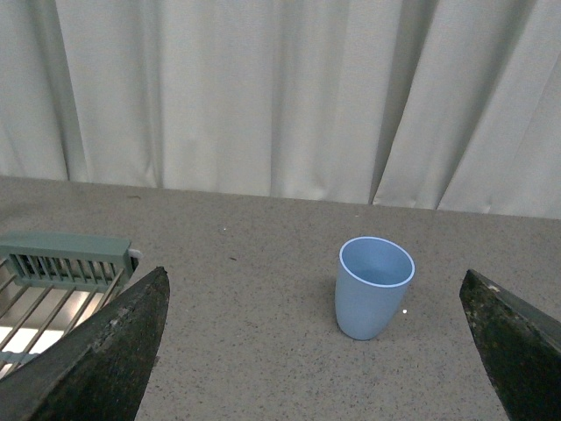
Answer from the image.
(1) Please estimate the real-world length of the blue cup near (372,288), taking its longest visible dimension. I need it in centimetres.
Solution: Around 11.8 centimetres, longest side.
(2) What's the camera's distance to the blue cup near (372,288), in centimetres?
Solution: 34.1 centimetres or so.
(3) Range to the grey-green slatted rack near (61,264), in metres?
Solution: The grey-green slatted rack near (61,264) sits about 0.509 metres away.
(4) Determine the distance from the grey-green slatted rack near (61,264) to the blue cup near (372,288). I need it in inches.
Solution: Best guess: 17.5 inches.
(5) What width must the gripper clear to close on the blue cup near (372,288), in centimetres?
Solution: I'd estimate 7.1 centimetres.
